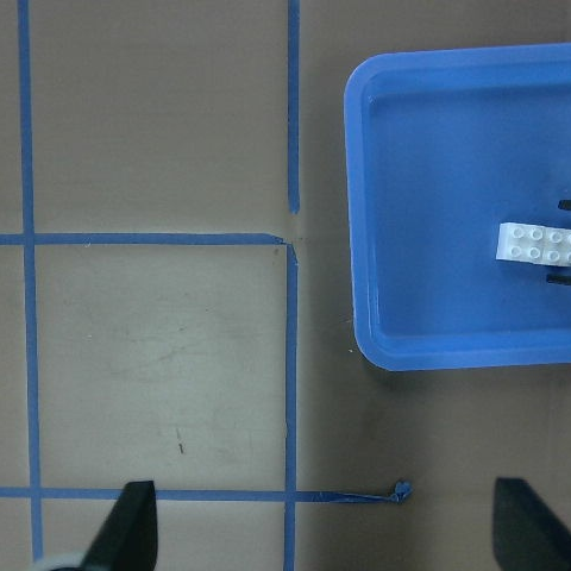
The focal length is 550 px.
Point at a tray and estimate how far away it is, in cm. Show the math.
Position in the image: (468, 142)
Opposite edges: (501, 48), (516, 364)
Size in the image = sqrt((516 - 501)^2 + (364 - 48)^2) = 316 px
True size: about 26.5 cm
Depth = focal length * true size / size in the image = 550 * 26.5 / 316 = 46.1 cm
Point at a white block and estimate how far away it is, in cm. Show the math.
Position in the image: (524, 243)
Opposite edges: (537, 263), (542, 226)
Size in the image = sqrt((542 - 537)^2 + (263 - 226)^2) = 37 px
True size: about 3.2 cm
Depth = focal length * true size / size in the image = 550 * 3.2 / 37 = 47.6 cm
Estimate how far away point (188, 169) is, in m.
0.499
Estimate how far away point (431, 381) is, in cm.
50.6
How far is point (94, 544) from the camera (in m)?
0.114
